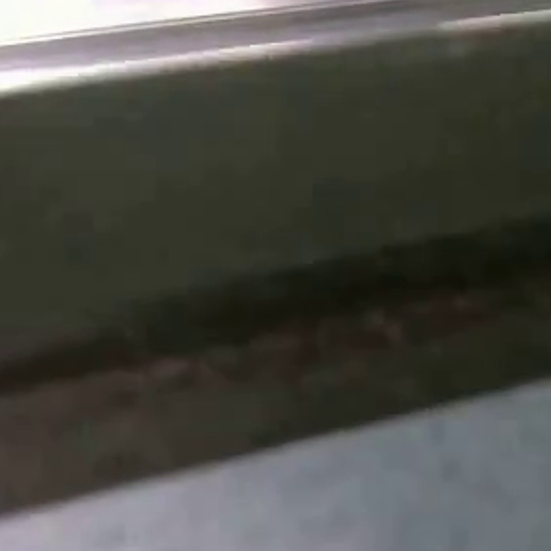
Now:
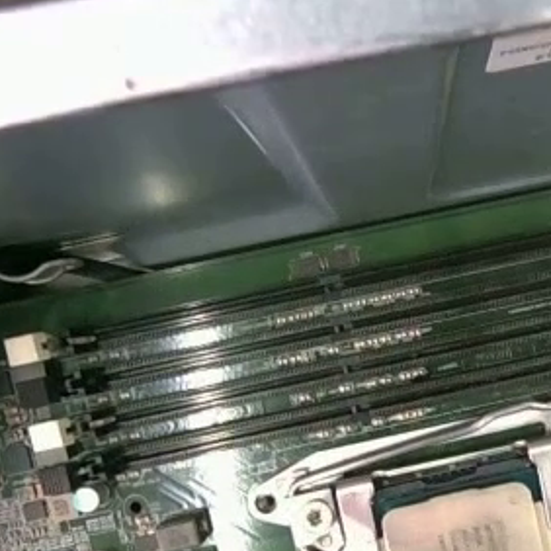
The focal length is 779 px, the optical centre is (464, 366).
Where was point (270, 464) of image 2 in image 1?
out of view
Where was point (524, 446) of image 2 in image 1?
out of view
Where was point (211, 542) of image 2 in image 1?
out of view
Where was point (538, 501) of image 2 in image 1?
out of view
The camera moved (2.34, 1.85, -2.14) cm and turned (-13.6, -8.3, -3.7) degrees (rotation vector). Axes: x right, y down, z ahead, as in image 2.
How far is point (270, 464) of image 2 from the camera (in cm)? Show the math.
In image 1: out of view, so can't triangulate
Depth ≈ 19.6 cm
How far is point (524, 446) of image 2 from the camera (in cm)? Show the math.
In image 1: out of view, so can't triangulate
Depth ≈ 19.6 cm
